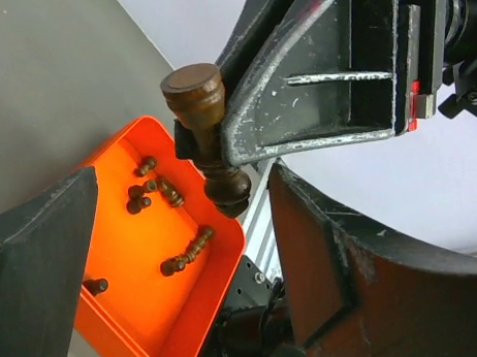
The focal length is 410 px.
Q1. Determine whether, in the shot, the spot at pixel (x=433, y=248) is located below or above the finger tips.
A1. Below.

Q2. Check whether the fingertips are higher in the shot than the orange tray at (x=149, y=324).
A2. Yes.

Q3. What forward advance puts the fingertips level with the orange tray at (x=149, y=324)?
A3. Approximately 2.0 cm.

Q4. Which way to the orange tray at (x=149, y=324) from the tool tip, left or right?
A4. Left.

